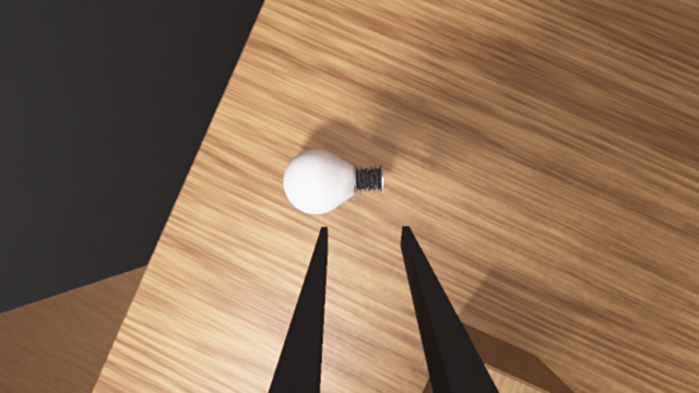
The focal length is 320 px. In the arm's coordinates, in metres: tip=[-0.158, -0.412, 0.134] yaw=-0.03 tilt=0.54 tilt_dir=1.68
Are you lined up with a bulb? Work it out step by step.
Bulb: pixel (327, 180)
Going straight down, the gripper lands at: (365, 223)
Offset right in the image ≈ -0.020 m
Offset up in the image ≈ 0.026 m
Image right, in the arm's axes = (cos(yaw), sin(yaw)) = (cos(-0.03), sin(-0.03)) = (1.000, -0.030)
Image up, in the arm's axes = (-sin(yaw), cos(yaw)) = (0.030, 1.000)
Move = offset right × image right + offset up × image up = -0.020 × (1.000, -0.030) + 0.026 × (0.030, 1.000) = (-0.019, 0.027) m
Goal = tip + move = (-0.158, -0.412) + (-0.019, 0.027) = (-0.177, -0.385) m
Length of the move = √((-0.019)² + 0.027²) = 0.033 m
Lined up (within 0.02 m)? 0.033 ≥ 0.02, so no
